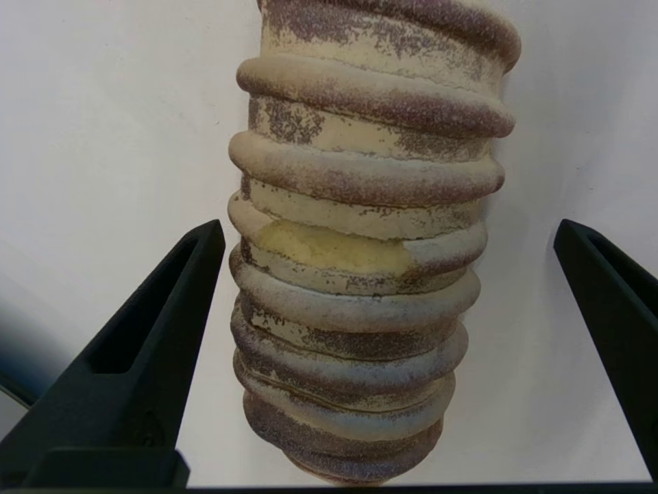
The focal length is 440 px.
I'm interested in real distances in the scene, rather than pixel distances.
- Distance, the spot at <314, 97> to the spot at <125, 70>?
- 0.087 metres
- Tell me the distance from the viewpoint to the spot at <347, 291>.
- 0.085 metres
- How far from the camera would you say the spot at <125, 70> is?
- 0.136 metres
